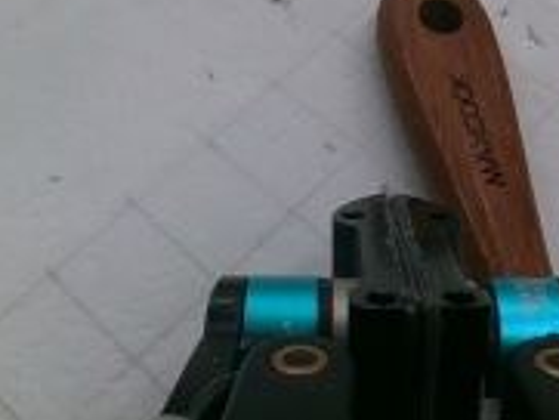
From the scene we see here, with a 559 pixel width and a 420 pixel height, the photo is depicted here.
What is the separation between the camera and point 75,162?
140mm

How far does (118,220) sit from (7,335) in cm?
2.8

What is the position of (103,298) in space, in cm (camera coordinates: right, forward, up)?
(-3.2, 12.5, -1.6)

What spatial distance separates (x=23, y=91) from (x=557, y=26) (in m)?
0.12

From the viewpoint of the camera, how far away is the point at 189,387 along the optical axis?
0.07 m

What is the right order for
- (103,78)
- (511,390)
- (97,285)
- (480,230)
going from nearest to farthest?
(511,390)
(480,230)
(97,285)
(103,78)

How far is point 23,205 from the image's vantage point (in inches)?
5.33

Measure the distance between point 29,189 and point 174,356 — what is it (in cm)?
4.7

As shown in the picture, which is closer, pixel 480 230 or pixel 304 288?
pixel 304 288

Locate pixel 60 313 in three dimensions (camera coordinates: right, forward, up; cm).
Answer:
(-3.9, 12.4, -1.9)

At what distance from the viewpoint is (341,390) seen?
0.06 metres

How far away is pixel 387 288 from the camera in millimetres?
77

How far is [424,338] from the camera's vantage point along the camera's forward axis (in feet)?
0.24

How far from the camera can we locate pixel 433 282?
0.256ft

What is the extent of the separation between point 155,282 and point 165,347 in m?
0.01

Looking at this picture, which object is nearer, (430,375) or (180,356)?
(430,375)

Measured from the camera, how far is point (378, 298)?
7.6 cm

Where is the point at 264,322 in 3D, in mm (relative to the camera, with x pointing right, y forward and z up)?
(-2, 79, -13)

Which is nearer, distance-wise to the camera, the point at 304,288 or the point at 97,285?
the point at 304,288

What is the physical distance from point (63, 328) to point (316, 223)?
5.0 cm

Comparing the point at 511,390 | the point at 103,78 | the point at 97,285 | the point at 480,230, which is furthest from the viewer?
the point at 103,78

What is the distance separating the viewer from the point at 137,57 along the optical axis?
0.500 ft
